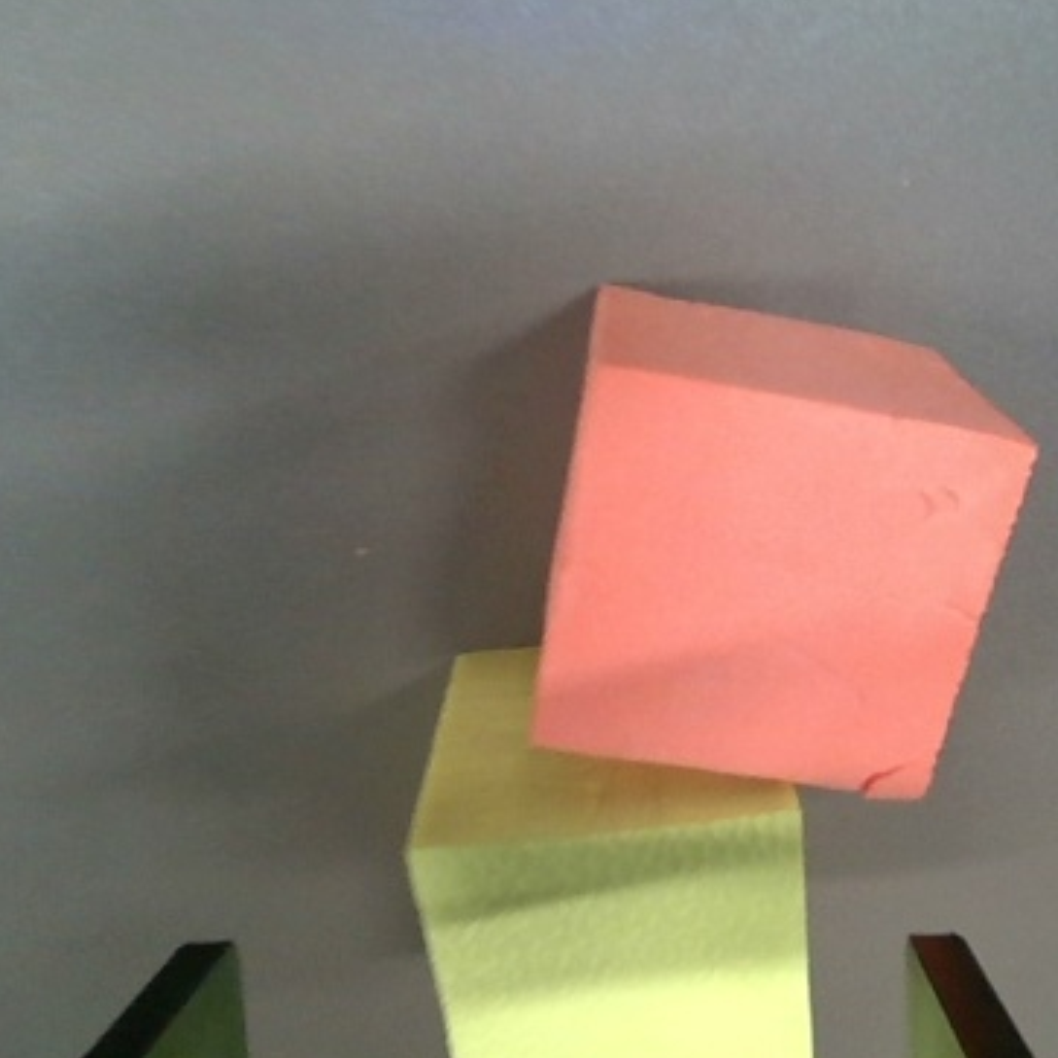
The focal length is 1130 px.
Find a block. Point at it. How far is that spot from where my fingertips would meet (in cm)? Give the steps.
Where the fingertips would meet: at (576, 954), depth ≈ 16.4 cm
Block: at (607, 904), depth ≈ 17.1 cm
Forward = object depth − fingertip depth = 17.1 − 16.4 = 0.7 cm
Right of the fingertips ≈ 0.4 cm
Down from the fingertips ≈ -0.5 cm
Straight-line distance = √(forward² + right² + down²) = √(0.7² + 0.4² + (-0.5)²) = 0.9 cm
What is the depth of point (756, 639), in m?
0.159
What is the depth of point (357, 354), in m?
0.201
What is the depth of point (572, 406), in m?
0.206
